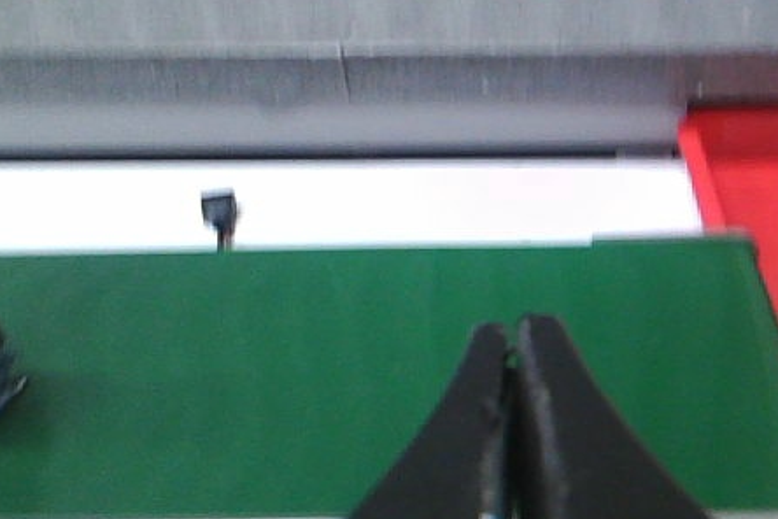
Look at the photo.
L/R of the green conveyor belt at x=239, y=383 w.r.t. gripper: left
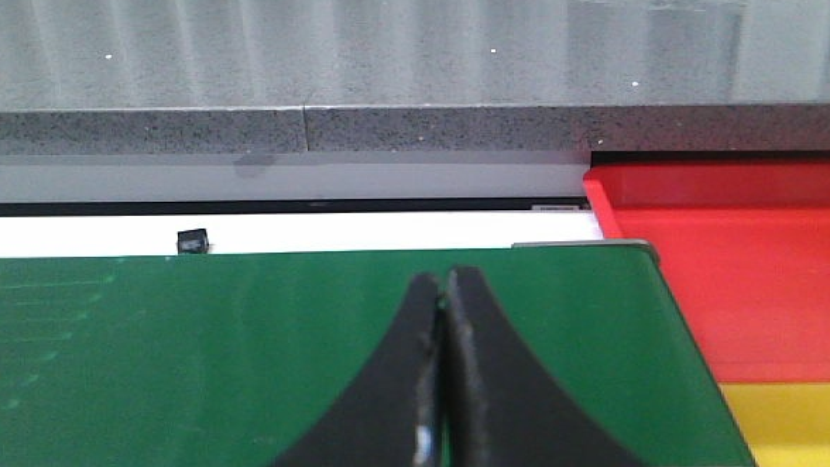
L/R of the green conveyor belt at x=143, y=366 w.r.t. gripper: left
